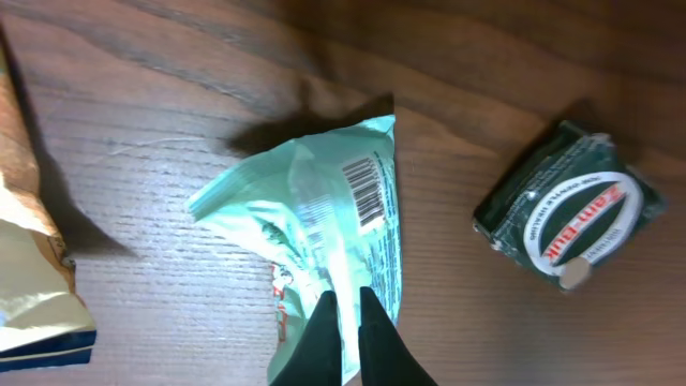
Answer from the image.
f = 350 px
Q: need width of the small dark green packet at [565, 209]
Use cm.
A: 6.1 cm
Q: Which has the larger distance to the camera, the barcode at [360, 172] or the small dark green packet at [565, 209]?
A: The small dark green packet
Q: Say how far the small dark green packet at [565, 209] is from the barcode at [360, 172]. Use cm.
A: 9.6 cm
